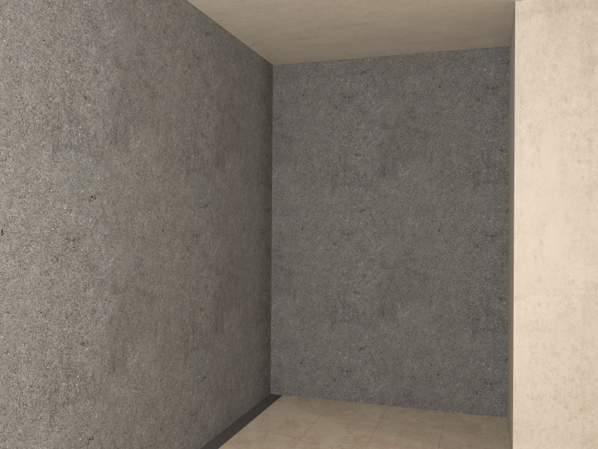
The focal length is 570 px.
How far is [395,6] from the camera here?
3148mm

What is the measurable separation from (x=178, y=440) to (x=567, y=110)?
2.69 meters

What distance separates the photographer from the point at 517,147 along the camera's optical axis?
304 cm

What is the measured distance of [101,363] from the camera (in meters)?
2.44

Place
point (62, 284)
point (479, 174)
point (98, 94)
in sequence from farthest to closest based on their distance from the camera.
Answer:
1. point (479, 174)
2. point (98, 94)
3. point (62, 284)

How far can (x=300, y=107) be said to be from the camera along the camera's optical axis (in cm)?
427

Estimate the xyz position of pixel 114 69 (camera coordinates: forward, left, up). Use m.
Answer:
(2.50, 0.81, 0.68)

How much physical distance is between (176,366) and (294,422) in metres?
1.06

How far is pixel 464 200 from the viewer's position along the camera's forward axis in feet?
12.8

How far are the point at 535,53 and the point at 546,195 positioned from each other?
76cm

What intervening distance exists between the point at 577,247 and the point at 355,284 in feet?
5.28

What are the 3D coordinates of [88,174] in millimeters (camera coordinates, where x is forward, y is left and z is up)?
(2350, 863, 207)

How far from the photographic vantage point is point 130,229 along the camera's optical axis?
8.63ft

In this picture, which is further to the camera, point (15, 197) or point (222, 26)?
point (222, 26)

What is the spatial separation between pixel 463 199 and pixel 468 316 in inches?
31.8

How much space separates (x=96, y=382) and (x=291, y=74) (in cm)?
272

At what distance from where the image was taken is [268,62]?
14.0ft

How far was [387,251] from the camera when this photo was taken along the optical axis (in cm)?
406

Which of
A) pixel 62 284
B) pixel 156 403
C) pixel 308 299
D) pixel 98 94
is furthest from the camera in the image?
pixel 308 299

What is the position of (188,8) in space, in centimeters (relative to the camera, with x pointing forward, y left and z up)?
(312, 60, 118)

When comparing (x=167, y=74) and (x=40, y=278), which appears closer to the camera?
(x=40, y=278)

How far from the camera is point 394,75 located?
13.3 feet

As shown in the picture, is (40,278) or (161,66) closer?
(40,278)
